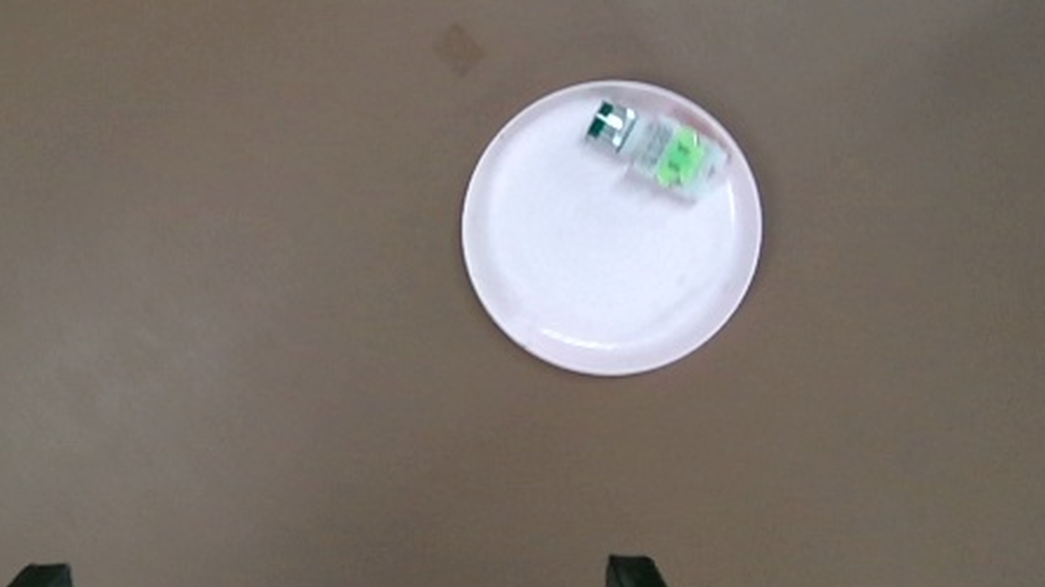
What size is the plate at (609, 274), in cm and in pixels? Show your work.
True size ≈ 18.4 cm
Edges: (463, 228), (760, 228)
Apparent size = 760 − 463 = 297 px
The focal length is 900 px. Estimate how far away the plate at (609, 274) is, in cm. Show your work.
Depth = focal length × true size ÷ apparent size = 900 × 18.4 ÷ 297 = 55.8 cm
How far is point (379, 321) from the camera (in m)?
0.605
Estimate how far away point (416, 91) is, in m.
0.586
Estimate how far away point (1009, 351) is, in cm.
54.5
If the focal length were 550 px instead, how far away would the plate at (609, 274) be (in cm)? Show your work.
Depth = focal length × true size ÷ apparent size = 550 × 18.4 ÷ 297 = 34.1 cm
